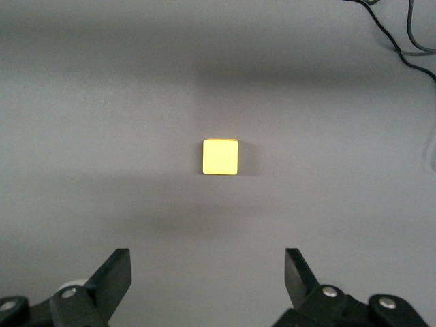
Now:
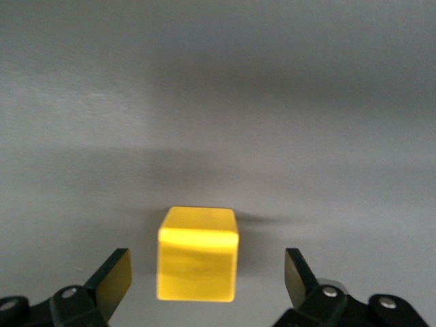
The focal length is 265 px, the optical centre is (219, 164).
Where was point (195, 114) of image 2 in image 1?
[216, 92]
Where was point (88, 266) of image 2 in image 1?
[165, 170]
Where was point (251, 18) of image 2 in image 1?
[240, 45]
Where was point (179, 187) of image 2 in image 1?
[209, 128]
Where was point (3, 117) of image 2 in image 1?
[127, 98]
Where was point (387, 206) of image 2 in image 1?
[316, 136]
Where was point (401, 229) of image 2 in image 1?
[325, 148]
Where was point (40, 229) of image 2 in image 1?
[143, 152]
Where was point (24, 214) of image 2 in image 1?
[136, 145]
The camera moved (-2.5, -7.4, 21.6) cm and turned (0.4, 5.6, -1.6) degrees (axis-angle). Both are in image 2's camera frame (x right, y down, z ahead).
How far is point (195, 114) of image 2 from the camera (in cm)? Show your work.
Match in image 1: (216, 92)
Lens distortion: small
Without the rotation = (216, 92) rotated by (-0.4, -5.6, 1.6) degrees = (192, 93)
Shift in y = 93 - 114 = -21 px
Pixels from centre = 93 - 164 = -71 px
Depth = (focal length * move down - pixels from centre * move ahead) / shift = (265 * (-7.4) - (-71) * 21.6) / (-21) = (-1961 - (-1533.6)) / (-21) = -427.4 / (-21) = 20.4 cm
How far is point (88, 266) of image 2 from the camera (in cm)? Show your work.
Match in image 1: (165, 170)
Lens distortion: small
Without the rotation = (165, 170) rotated by (-0.4, -5.6, 1.6) degrees = (137, 170)
Shift in y = 170 - 266 = -96 px
Pixels from centre = 170 - 164 = 6 px
Depth = (focal length * move down - pixels from centre * move ahead) / shift = (265 * (-7.4) - 6 * 21.6) / (-96) = (-1961 - 129.6) / (-96) = -2090.6 / (-96) = 21.8 cm
